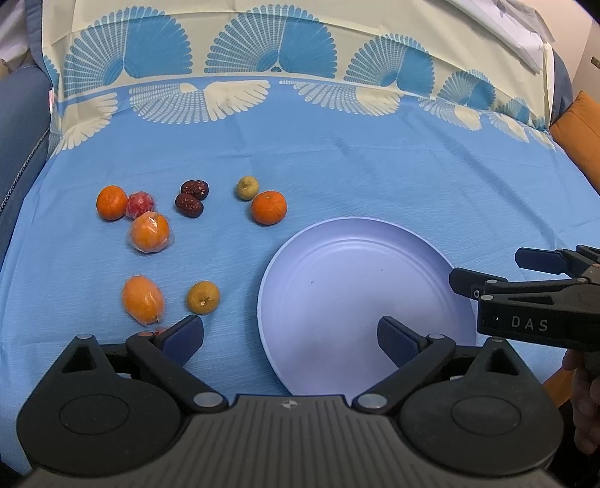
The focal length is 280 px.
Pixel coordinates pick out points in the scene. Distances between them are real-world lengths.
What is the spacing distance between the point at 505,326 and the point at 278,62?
1.860 feet

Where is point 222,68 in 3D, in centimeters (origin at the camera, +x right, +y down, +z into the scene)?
(-13.4, -35.0, 44.3)

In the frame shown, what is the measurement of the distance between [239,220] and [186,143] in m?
0.167

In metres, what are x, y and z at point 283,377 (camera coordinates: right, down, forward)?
(-0.006, 0.085, 0.174)

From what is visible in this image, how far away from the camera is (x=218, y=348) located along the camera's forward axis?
204mm

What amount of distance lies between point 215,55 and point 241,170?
29.4 cm

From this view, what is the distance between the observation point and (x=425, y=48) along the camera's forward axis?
1.634 feet

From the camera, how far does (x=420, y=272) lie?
26.1 cm

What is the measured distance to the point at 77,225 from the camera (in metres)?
0.253

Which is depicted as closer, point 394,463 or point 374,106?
point 394,463

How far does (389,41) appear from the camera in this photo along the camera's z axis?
47.4cm

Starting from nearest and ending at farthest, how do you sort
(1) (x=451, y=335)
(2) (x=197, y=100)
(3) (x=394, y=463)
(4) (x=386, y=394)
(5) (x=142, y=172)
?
1. (3) (x=394, y=463)
2. (4) (x=386, y=394)
3. (1) (x=451, y=335)
4. (5) (x=142, y=172)
5. (2) (x=197, y=100)

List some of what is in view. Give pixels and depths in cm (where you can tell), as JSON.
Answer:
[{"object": "small green fruit", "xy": [247, 187], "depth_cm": 30.1}, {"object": "orange cushion", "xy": [581, 127]}, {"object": "blue upholstered seat", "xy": [22, 124]}, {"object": "brownish fruit", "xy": [203, 297], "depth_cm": 21.1}, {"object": "wrapped red fruit", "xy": [140, 204], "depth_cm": 25.6}, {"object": "bare orange", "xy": [269, 207], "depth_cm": 27.7}]

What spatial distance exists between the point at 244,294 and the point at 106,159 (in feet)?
0.983

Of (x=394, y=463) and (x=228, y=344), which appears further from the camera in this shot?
(x=228, y=344)

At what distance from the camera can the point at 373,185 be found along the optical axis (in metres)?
0.345

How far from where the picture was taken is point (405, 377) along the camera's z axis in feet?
0.221

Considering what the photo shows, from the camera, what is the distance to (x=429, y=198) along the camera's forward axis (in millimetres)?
348
